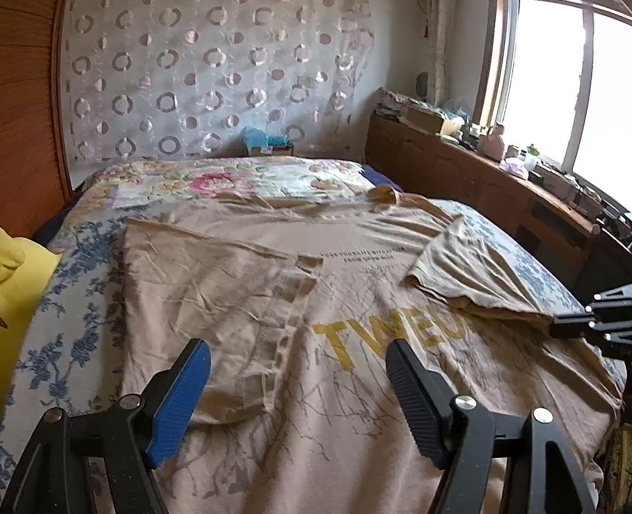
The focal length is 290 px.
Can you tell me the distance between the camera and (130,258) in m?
0.24

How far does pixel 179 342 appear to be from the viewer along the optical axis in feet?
0.61

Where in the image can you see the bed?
(68, 293)

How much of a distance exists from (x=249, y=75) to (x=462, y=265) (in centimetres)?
200.6

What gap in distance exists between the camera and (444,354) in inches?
8.52

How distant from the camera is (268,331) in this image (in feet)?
0.69

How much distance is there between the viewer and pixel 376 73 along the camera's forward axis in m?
2.02

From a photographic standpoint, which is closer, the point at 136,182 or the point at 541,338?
the point at 541,338

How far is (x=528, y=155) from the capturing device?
4.447ft

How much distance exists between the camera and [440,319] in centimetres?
25.3

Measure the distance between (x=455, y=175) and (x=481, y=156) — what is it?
0.712 ft

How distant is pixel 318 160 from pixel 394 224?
126.9cm

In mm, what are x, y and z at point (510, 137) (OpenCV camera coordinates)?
(1268, -779, 1472)

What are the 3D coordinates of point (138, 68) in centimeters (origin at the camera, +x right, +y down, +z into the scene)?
(-115.2, -128.7, 138.6)

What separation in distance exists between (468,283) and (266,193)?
3.061 feet

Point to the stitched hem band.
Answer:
(276,331)

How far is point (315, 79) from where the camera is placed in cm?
190.0

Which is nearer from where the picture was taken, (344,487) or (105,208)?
(344,487)

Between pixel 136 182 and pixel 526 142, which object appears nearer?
pixel 136 182
